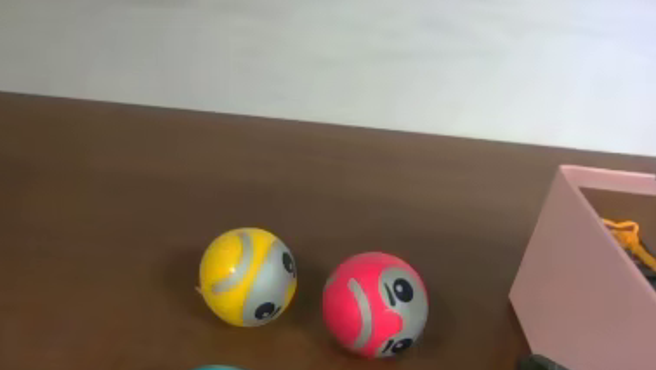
1. What's the camera depth reading for pixel [92, 306]? No need to be exact. Tell me briefly.
0.34 m.
2. Which has more distance from the camera: pixel [150, 341] or pixel [146, 113]? Tell me briefly.
Pixel [146, 113] is further away.
3. I'm wondering how far pixel [472, 117] is from pixel [146, 113]. No need to be exact. Tell me briefly.
Around 0.36 m.
4. Say the depth of pixel [472, 117]. No need to be exact. Tell me briefly.
Roughly 0.65 m from the viewpoint.
5. distance camera pixel [247, 42]
No need to be exact. Tell me briefly.
0.61 m from the camera.
6. How far does the camera sit from pixel [320, 153]? No need to be exact. Tell me briefly.
Maybe 0.57 m.
7. In this picture, how far from the camera is pixel [651, 148]? No need to be exact. Tell me briefly.
It's roughly 0.67 m from the lens.
8. Q: distance between pixel [651, 148] and pixel [92, 306]? No need to be exact. Tell me briefly.
About 0.61 m.
